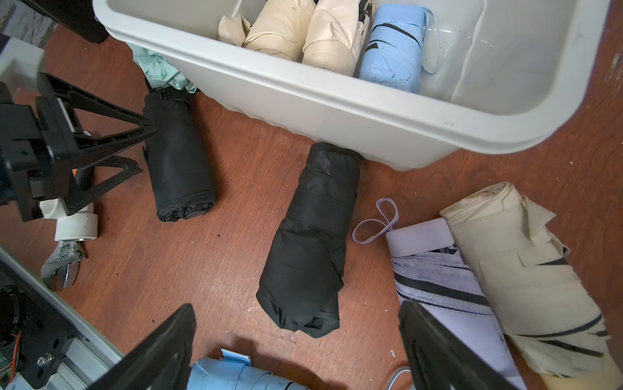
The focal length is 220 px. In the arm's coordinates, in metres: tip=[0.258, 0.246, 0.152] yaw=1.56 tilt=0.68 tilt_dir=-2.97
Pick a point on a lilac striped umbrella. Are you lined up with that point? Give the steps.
Lilac striped umbrella: pixel (438, 280)
Spot straight below the gripper: (317, 287)
Error right in the image ≈ 0.099 m
Error up in the image ≈ 0.001 m
Image right, in the arm's axes = (cos(yaw), sin(yaw)) = (cos(1.56), sin(1.56)) = (0.011, 1.000)
Image up, in the arm's axes = (-sin(yaw), cos(yaw)) = (-1.000, 0.011)
Move = error right × image right + error up × image up = 0.099 × (0.011, 1.000) + 0.001 × (-1.000, 0.011) = (0.000, 0.099) m
Target = tip + move = (0.258, 0.246) + (0.000, 0.099) = (0.258, 0.345) m
Length of the move = √(0.000² + 0.099²) = 0.099 m
Lined up (within 0.02 m)? 0.099 ≥ 0.02, so no
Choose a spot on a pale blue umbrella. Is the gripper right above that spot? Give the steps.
Pale blue umbrella: pixel (393, 47)
Spot straight below the gripper: (317, 287)
Error right in the image ≈ 0.077 m
Error up in the image ≈ 0.212 m
Image right, in the arm's axes = (cos(yaw), sin(yaw)) = (cos(1.56), sin(1.56)) = (0.011, 1.000)
Image up, in the arm's axes = (-sin(yaw), cos(yaw)) = (-1.000, 0.011)
Move = error right × image right + error up × image up = 0.077 × (0.011, 1.000) + 0.212 × (-1.000, 0.011) = (-0.211, 0.079) m
Target = tip + move = (0.258, 0.246) + (-0.211, 0.079) = (0.047, 0.325) m
Length of the move = √((-0.211)² + 0.079²) = 0.225 m
Lined up (within 0.02 m)? 0.225 ≥ 0.02, so no
